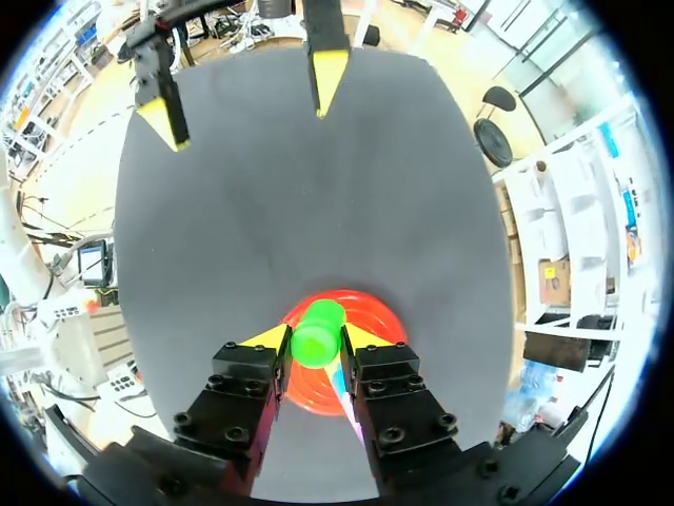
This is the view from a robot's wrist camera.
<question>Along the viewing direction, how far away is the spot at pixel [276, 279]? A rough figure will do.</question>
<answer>10 in.</answer>
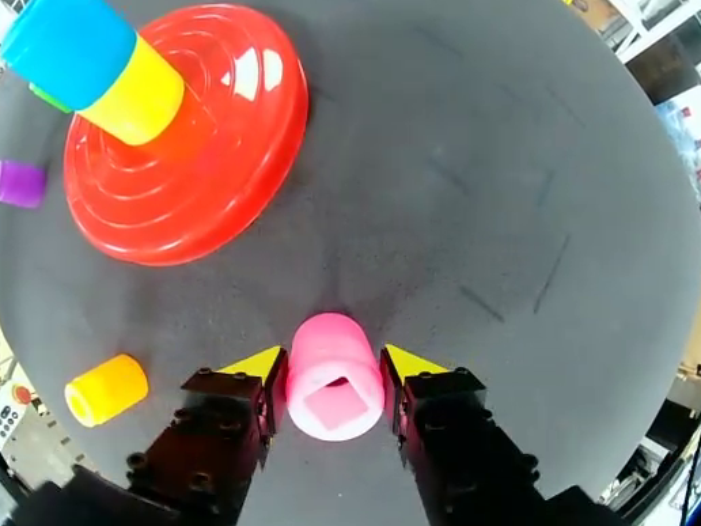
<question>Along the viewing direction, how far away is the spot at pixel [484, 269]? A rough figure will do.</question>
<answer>6 in.</answer>
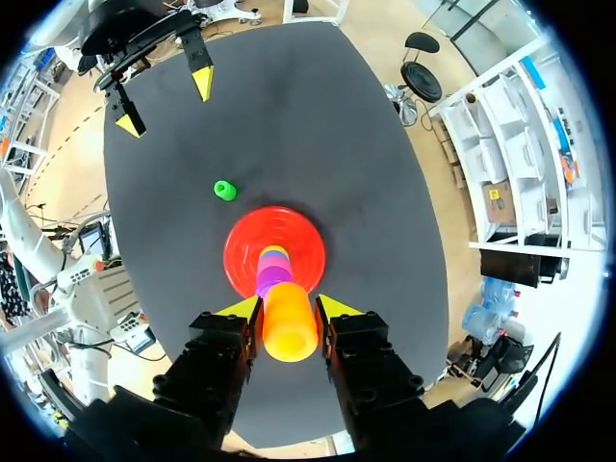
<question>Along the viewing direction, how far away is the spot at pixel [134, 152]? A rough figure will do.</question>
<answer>12 in.</answer>
